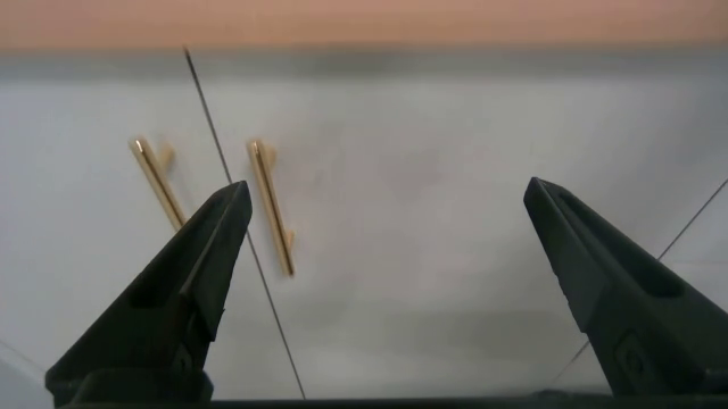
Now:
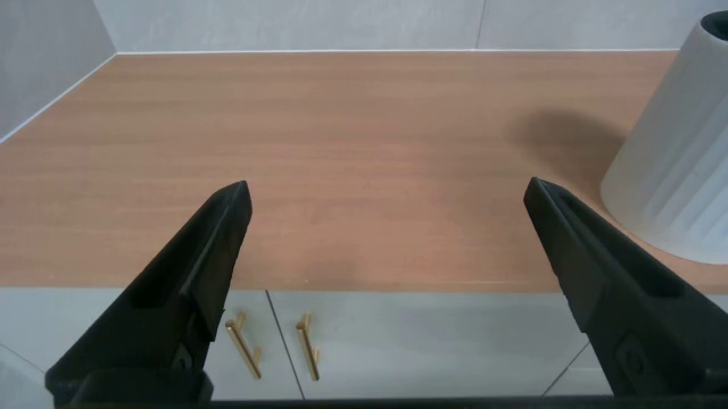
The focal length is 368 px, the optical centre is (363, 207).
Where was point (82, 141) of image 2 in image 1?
out of view
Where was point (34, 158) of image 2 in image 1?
out of view
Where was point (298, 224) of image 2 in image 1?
out of view
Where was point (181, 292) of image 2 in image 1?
on the gripper
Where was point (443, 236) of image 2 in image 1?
out of view
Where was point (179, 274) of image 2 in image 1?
on the gripper
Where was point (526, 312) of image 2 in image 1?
[644, 103]
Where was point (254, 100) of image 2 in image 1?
out of view
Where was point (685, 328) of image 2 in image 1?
on the gripper
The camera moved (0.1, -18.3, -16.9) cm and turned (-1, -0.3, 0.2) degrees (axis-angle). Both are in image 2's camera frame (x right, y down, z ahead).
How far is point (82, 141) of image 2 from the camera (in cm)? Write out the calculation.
Match in image 1: out of view, so can't triangulate
Depth ~ 53.3 cm
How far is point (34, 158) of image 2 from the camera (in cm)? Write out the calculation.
Match in image 1: out of view, so can't triangulate
Depth ~ 50.4 cm
